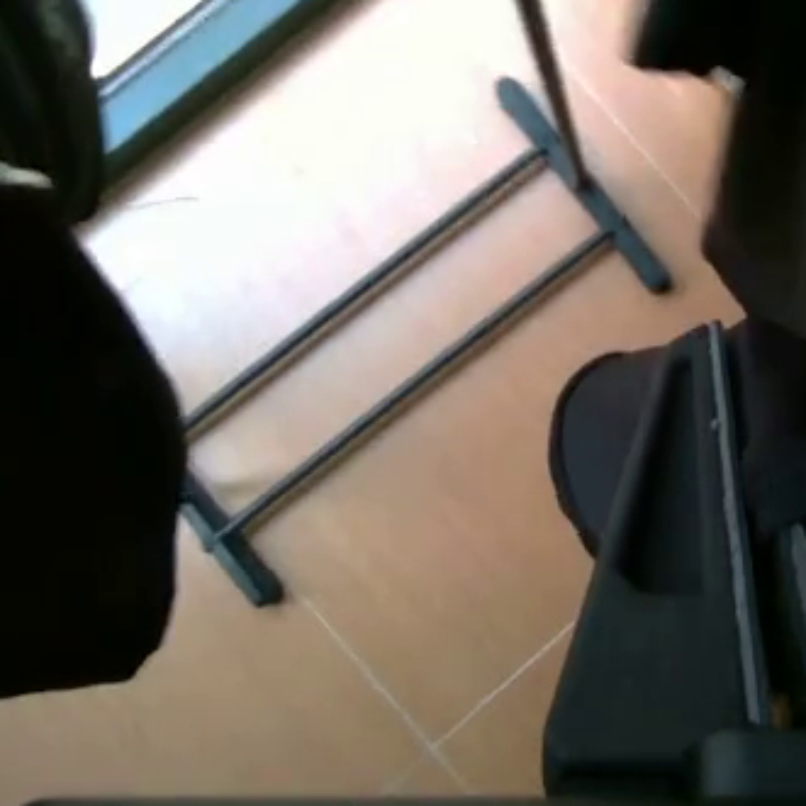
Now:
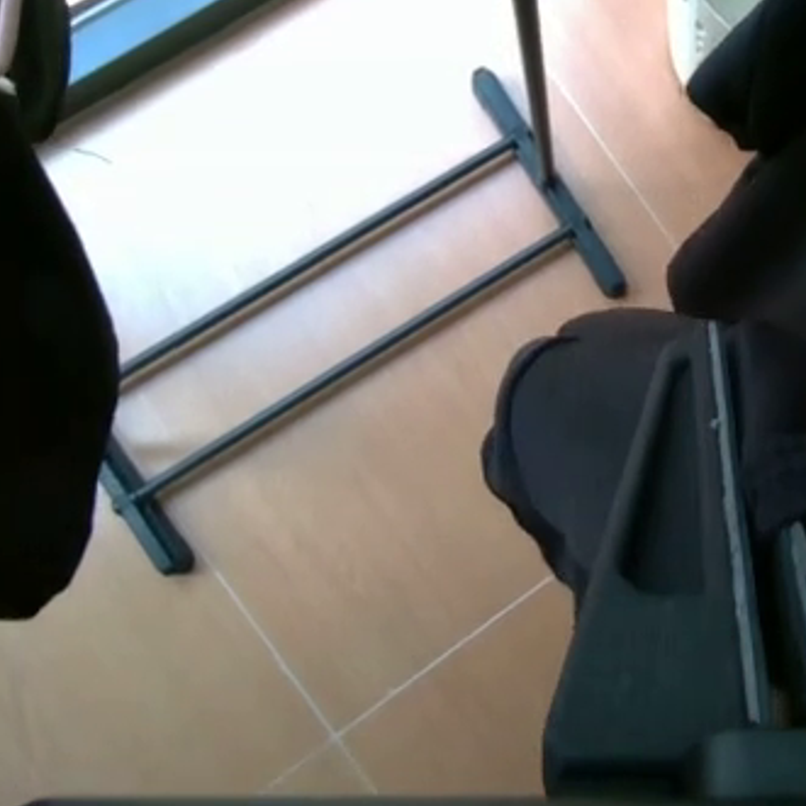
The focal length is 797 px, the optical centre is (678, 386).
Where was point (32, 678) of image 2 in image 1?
[151, 711]
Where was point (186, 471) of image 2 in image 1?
[266, 505]
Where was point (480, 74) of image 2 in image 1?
[503, 83]
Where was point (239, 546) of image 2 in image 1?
[324, 573]
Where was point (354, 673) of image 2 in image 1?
[444, 686]
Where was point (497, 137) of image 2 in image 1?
[526, 146]
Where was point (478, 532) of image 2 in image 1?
[549, 540]
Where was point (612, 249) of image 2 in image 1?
[653, 246]
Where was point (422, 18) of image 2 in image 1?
[441, 35]
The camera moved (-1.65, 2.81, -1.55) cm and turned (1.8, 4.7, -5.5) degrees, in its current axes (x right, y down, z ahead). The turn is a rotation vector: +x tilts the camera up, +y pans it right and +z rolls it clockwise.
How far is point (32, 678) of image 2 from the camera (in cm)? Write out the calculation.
Same point in image 1: (151, 711)
Lens distortion: too large to triangulate
Depth ≈ 109.6 cm
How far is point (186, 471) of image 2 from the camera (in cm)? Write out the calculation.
Same point in image 1: (266, 505)
Lens distortion: small
Without the rotation = (266, 505) rotated by (-1.8, -4.7, 5.5) degrees = (166, 492)
Shift in y = 492 − 471 = 21 px
Pixels from centre = 492 − 386 = 106 px
Depth = (focal length × move down − pixels from centre × move ahead) ÷ shift = (797 × 2.81 − 106 × (-1.55)) ÷ 21 = (2239.57 − (-164.3)) ÷ 21 = 2403.87 ÷ 21 = 114.5 cm
